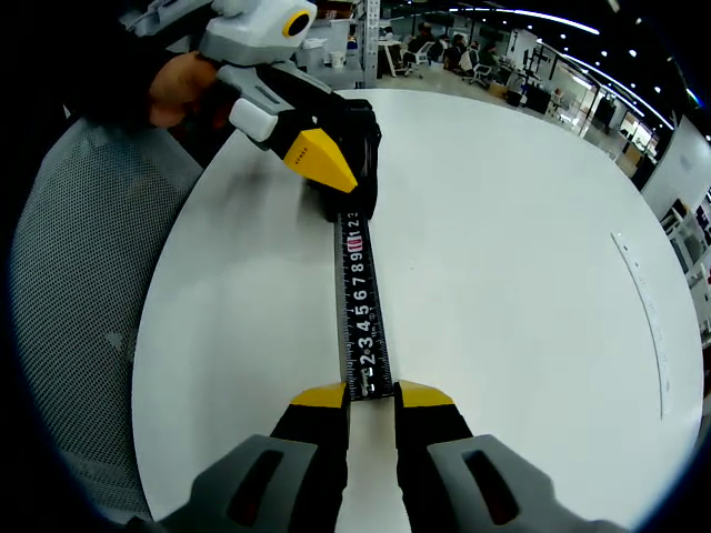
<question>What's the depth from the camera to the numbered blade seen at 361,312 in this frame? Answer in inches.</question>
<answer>5.4</answer>
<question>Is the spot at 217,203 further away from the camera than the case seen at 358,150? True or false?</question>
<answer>true</answer>
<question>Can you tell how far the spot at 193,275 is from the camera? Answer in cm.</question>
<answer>16.5</answer>
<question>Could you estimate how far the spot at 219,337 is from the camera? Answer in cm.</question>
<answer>13.9</answer>
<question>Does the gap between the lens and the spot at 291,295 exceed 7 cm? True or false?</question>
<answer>true</answer>
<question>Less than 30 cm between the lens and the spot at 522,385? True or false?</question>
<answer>true</answer>
